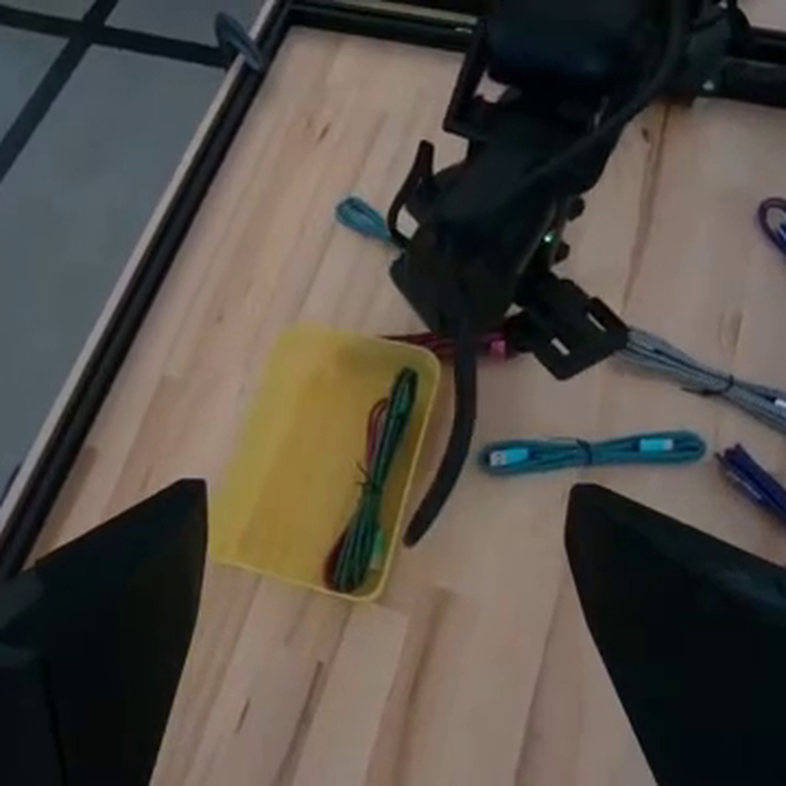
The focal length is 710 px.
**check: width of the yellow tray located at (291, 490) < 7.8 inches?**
Yep

